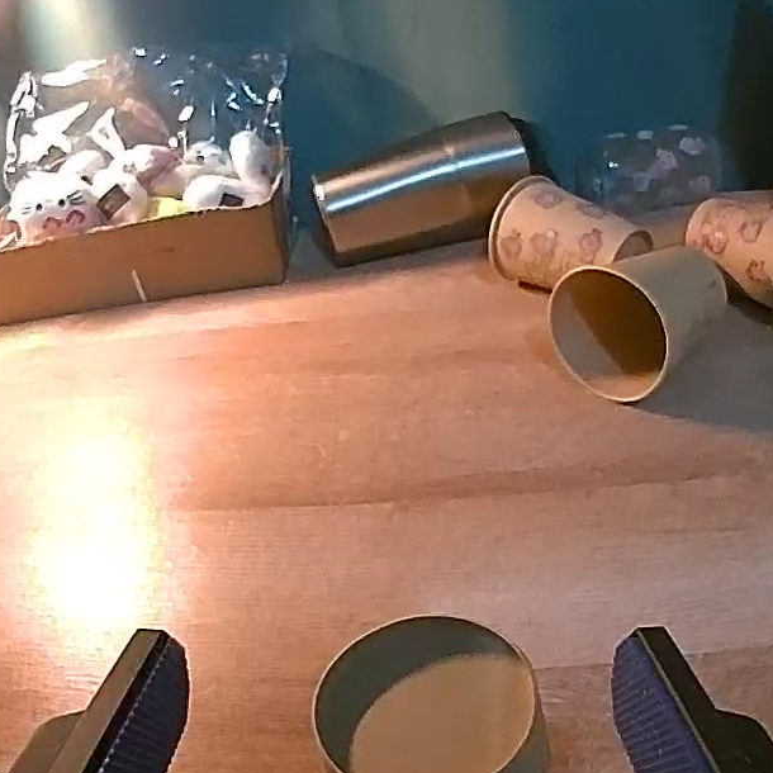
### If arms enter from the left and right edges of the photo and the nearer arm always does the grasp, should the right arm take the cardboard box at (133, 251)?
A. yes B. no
B

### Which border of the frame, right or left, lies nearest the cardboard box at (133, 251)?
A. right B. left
B

